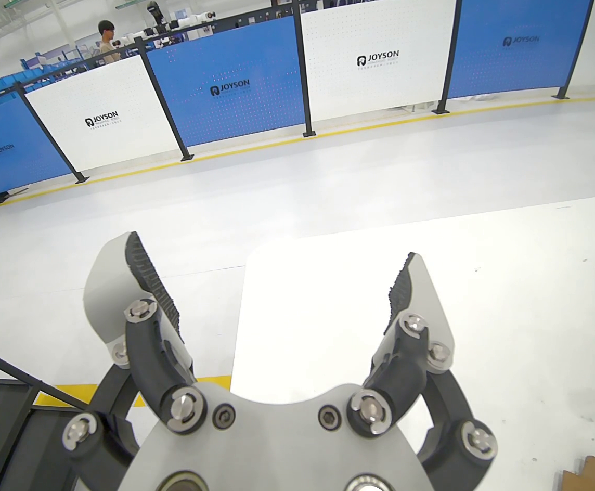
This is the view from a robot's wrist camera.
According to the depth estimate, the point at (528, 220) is 0.47m from the camera.
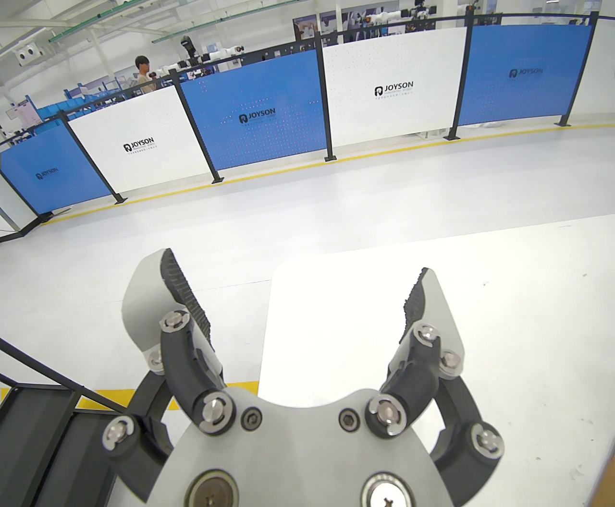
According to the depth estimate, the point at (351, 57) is 2.12m from the camera.
